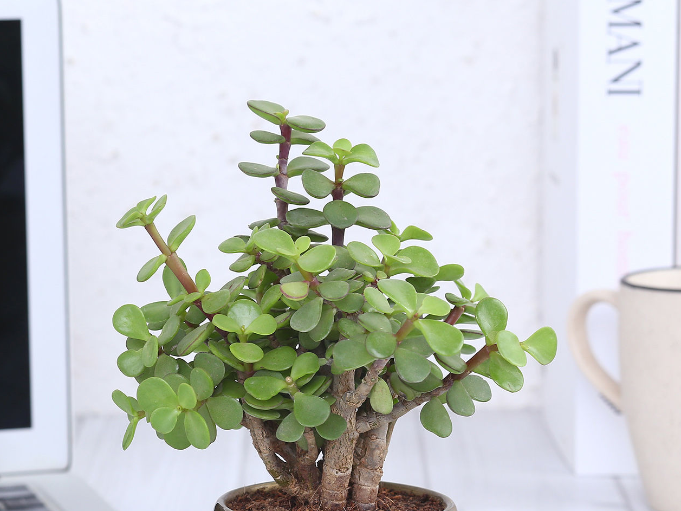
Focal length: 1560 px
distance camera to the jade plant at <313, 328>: 22.5 in.
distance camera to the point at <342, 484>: 23.6 in.
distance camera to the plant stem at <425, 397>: 23.2 in.
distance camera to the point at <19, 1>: 32.3 in.
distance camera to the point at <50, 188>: 33.0 in.
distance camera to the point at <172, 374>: 22.8 in.
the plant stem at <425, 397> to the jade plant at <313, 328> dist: 2.1 in.
